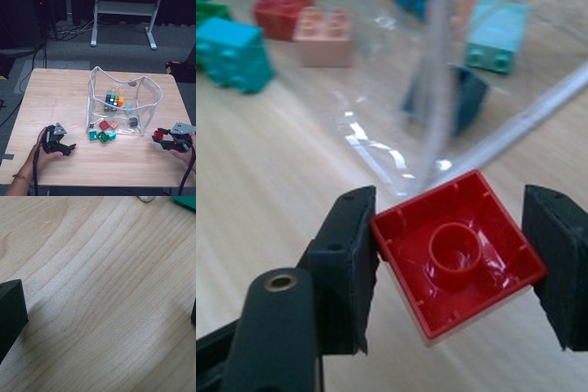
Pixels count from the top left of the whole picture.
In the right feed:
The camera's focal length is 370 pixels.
Query: Any idea how far the bag at [502, 87] is from the red brick at [456, 252] in metres? No need to be exact. Just the number.
Result: 0.16
Query: How wide is the teal brick at [234, 53] from the gripper's point of view in metres? No need to be exact. Just the number.
Result: 0.03
Query: which is deeper the teal brick at [234, 53] or the red brick at [456, 252]
Result: teal brick
Query: Looking at this photo, what's the depth of the bag at [502, 87] in metres? No need to be exact. Just the number.
Result: 0.23
